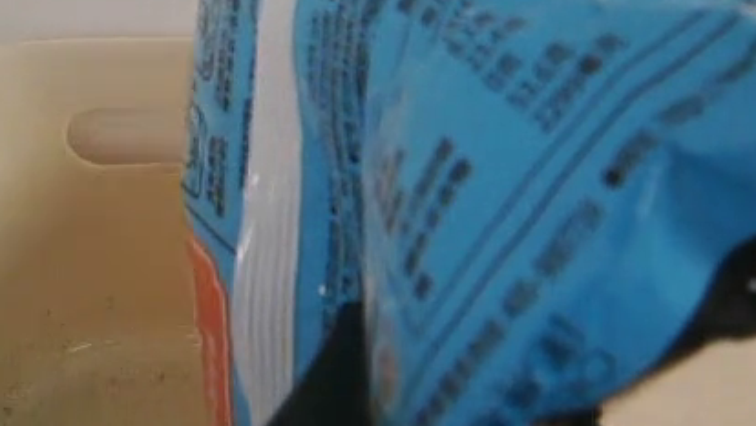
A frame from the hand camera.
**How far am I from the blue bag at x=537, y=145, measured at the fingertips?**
Approx. 58 mm.

